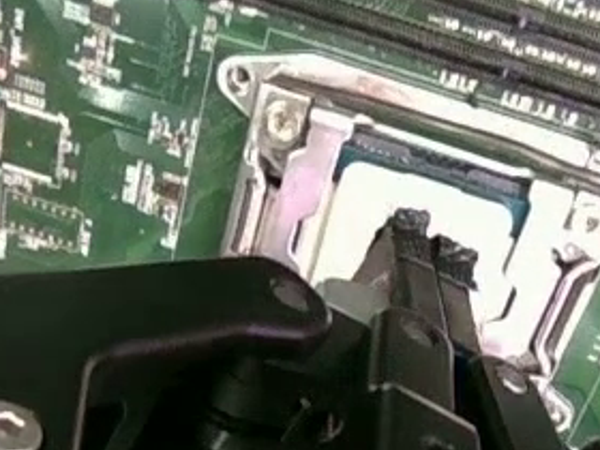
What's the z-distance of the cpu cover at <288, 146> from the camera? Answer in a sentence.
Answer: Measured from the camera, the cpu cover at <288, 146> is 189 millimetres away.
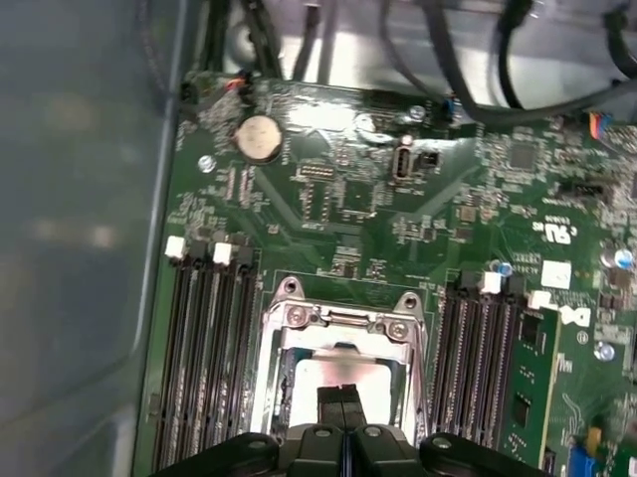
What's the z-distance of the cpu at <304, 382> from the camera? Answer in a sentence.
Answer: Measured from the camera, the cpu at <304, 382> is 174 millimetres away.
